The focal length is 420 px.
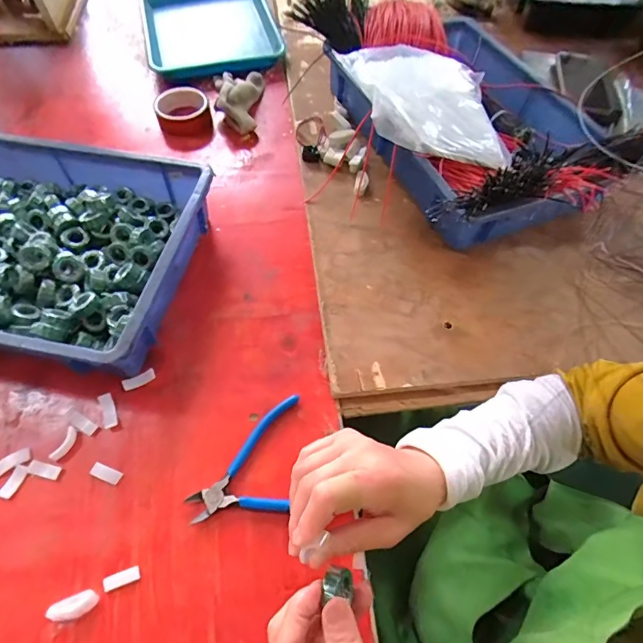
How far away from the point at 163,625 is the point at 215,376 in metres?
0.232

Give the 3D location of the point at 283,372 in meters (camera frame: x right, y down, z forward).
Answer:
(-0.044, 0.059, 0.486)

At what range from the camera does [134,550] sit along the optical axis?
15.09 inches

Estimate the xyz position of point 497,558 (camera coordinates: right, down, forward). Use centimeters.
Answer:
(17.7, 23.8, 42.2)

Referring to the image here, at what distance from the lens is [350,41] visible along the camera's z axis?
65.8 cm

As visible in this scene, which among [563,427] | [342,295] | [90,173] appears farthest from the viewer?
[90,173]

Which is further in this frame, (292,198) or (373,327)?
(292,198)

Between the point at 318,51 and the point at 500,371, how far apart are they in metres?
0.651

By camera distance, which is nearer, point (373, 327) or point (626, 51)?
point (373, 327)

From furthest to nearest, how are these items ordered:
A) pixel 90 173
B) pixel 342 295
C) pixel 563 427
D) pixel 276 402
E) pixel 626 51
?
pixel 626 51 → pixel 90 173 → pixel 342 295 → pixel 276 402 → pixel 563 427

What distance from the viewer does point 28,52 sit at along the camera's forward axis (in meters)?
0.815

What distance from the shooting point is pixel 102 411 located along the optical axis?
444 millimetres

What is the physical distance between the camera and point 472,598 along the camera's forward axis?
0.389m

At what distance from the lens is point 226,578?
37.6 centimetres

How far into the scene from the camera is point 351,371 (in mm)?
468

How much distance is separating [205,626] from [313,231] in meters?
0.450

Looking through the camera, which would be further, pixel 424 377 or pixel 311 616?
pixel 424 377

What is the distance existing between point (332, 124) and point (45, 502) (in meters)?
0.635

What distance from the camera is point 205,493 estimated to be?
0.402 meters

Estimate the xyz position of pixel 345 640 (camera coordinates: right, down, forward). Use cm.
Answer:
(1.6, 20.4, 26.7)

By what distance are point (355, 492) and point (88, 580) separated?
274mm

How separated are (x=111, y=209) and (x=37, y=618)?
1.412ft

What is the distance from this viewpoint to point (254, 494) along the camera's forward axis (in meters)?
0.411
